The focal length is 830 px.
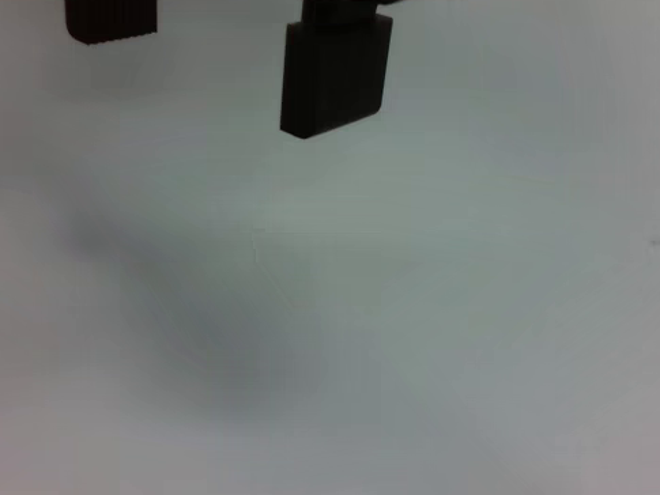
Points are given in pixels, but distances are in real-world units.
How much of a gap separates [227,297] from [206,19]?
0.079 metres

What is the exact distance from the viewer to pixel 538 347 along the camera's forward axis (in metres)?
0.209

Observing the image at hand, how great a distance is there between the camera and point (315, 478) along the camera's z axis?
0.666 ft

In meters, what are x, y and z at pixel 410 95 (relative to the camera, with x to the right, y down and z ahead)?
(0.021, -0.041, 0.225)

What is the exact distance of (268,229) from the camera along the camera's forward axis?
0.712 feet

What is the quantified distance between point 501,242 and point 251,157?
0.069 meters

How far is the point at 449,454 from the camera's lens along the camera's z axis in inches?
8.02

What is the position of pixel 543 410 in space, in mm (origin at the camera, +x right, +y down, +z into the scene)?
(52, 40, 206)

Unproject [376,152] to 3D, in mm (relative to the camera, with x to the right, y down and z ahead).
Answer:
(12, -25, 221)

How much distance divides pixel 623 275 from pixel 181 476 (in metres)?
0.121

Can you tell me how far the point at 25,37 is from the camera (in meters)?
0.232

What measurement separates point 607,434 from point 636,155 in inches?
2.81

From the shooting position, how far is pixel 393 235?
216 mm

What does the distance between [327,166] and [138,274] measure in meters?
0.057

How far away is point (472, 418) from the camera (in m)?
0.205

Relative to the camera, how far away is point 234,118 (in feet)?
0.736

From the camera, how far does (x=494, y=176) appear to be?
0.719 ft

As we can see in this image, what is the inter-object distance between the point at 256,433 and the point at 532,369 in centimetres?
7.0
